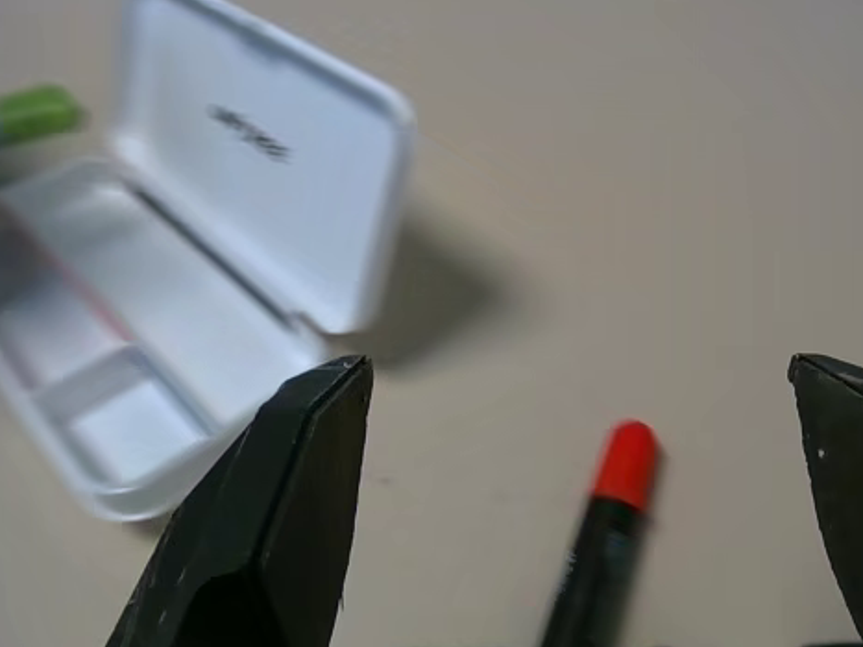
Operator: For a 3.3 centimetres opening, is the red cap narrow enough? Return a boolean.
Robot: true
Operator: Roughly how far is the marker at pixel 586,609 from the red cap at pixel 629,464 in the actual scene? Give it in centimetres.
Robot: 5 centimetres
